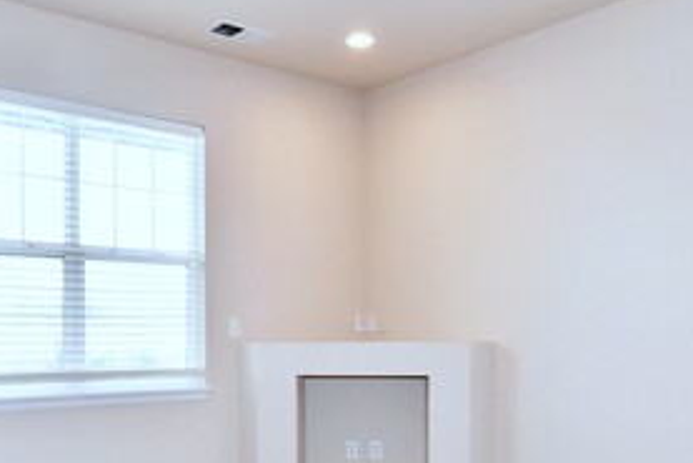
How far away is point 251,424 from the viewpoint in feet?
14.7

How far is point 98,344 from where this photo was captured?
4044 mm

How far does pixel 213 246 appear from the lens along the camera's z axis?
4591 millimetres

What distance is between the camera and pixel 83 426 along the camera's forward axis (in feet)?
12.9

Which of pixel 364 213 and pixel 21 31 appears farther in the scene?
pixel 364 213

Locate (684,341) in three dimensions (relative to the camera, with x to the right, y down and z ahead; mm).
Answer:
(1545, 524, 3809)

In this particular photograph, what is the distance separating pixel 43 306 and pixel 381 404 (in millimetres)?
2122

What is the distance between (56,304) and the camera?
3.91 metres

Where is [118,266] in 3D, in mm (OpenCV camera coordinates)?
(-1211, 192, 4165)

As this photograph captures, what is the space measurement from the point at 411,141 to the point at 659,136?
62.5 inches

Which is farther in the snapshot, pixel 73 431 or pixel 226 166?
pixel 226 166

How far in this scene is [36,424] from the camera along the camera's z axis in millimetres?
3758

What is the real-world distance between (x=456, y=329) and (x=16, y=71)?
109 inches

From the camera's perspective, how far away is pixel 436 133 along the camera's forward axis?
16.5 ft

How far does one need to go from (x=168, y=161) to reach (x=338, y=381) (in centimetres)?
167

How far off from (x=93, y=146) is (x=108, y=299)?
2.61 feet

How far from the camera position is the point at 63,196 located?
3997 mm

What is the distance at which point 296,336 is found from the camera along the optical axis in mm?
4931

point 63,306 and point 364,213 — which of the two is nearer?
point 63,306

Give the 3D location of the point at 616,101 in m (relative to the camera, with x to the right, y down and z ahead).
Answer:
(1.31, -0.62, 4.19)

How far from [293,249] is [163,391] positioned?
1267 millimetres
